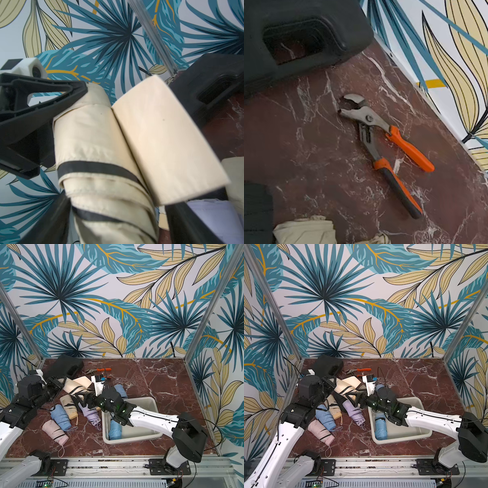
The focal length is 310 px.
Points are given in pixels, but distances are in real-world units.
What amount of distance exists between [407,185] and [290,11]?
0.907 feet

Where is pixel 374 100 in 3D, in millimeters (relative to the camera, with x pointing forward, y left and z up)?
(524, -19, 30)

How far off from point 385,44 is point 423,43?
72 mm

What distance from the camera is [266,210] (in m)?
0.327

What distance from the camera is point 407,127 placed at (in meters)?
0.554

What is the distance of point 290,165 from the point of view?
1.329 feet

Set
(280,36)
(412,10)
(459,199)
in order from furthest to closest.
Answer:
(459,199) > (412,10) > (280,36)

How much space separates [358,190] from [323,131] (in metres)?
0.088

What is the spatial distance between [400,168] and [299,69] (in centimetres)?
20.6

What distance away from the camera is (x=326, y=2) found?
16.87 inches

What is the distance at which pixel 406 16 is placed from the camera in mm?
559

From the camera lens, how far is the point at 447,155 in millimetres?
604

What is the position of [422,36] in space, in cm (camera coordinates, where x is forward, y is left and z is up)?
(56.8, -10.3, 13.9)

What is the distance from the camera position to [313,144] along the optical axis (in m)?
0.432

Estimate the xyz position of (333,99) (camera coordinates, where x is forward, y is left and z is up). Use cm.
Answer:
(47.4, 4.0, 2.6)

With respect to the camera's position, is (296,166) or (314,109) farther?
(314,109)

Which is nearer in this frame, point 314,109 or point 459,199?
point 314,109

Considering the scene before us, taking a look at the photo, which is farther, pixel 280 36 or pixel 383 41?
pixel 383 41

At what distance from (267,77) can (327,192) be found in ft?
0.482

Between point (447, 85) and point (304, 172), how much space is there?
1.075ft

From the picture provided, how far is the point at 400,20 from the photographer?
56.9 cm

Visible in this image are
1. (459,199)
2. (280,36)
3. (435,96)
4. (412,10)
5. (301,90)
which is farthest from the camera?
(435,96)

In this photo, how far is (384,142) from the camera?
0.508 m
